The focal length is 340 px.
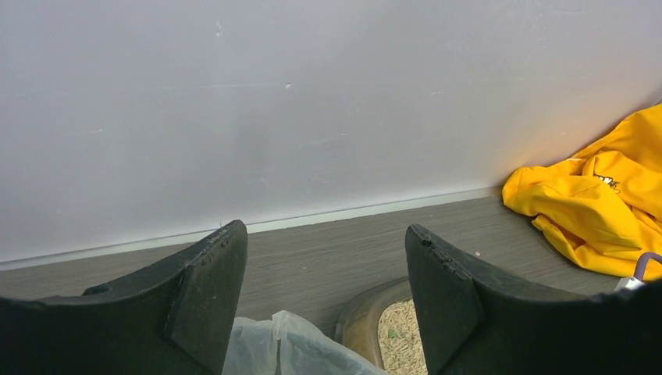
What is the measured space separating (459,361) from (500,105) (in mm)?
488

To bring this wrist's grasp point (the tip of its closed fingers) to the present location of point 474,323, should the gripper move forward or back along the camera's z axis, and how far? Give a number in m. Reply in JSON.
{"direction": "back", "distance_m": 0.072}

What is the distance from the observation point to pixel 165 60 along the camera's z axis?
0.990 feet

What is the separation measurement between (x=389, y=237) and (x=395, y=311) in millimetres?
128

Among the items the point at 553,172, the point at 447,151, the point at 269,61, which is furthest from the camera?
the point at 553,172

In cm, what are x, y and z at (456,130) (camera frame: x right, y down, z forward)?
(18.8, -8.9, 50.5)

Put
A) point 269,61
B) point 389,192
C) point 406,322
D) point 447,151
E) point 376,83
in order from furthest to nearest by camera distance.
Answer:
point 389,192, point 447,151, point 406,322, point 376,83, point 269,61

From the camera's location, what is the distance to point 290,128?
1.329 feet

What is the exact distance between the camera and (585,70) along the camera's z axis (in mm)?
489

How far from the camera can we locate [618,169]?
62.4 centimetres

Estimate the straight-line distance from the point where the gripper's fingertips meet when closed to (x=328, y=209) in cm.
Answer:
40.2

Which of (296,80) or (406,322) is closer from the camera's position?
(296,80)

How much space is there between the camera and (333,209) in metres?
0.554

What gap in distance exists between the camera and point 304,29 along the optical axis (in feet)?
1.046

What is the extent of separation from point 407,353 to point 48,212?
1.504 feet

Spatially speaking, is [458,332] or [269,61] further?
[269,61]

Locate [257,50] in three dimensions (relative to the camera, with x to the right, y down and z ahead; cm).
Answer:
(-7.0, -13.3, 32.1)

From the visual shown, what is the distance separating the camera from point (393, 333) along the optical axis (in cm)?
42.0

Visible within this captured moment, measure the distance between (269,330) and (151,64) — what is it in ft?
0.840

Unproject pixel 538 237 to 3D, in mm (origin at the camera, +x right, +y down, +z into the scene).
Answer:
(365, 83, 589)

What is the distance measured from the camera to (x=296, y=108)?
1.264 ft

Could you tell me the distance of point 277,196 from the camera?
494 millimetres

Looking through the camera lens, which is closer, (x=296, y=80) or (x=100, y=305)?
(x=100, y=305)

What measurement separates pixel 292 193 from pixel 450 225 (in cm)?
27.8

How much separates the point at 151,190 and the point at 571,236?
0.649 meters

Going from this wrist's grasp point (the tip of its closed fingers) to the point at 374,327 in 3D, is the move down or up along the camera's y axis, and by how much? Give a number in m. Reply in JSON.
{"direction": "down", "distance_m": 0.153}

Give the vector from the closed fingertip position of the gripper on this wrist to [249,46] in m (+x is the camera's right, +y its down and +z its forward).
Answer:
(-0.074, -0.153, 0.167)
